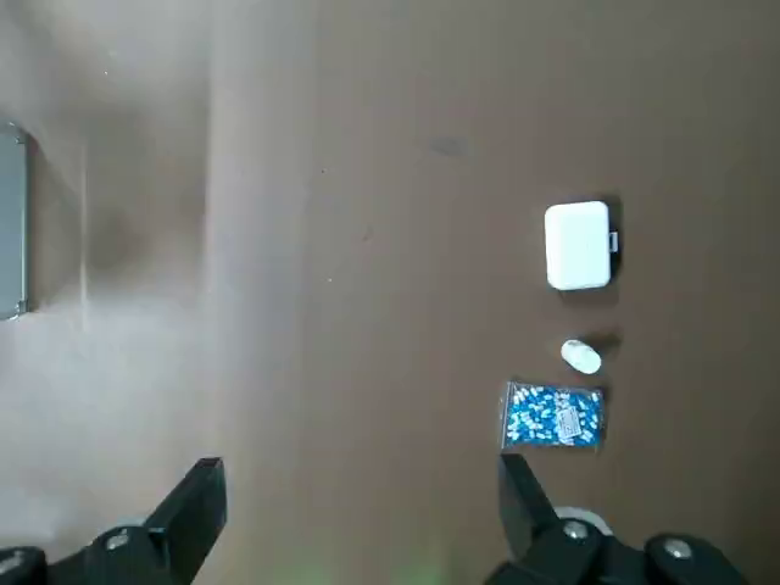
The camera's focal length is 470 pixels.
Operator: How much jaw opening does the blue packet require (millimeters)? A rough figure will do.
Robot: 83
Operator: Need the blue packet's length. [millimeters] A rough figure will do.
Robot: 137
